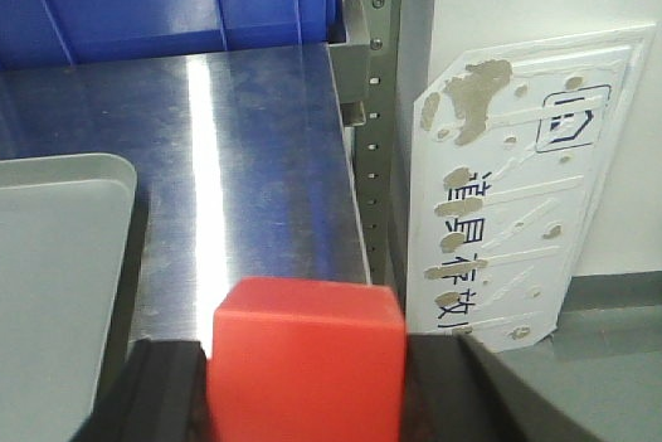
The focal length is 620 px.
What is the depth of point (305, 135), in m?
0.434
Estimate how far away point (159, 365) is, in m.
0.098
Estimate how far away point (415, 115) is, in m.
0.815
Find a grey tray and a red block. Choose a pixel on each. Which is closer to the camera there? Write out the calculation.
Grey tray: pixel (13, 244), depth ≈ 37.3 cm
Red block: pixel (306, 370), depth ≈ 9.8 cm
Compare the depths: 9.8 < 37.3
Closer to the camera: red block
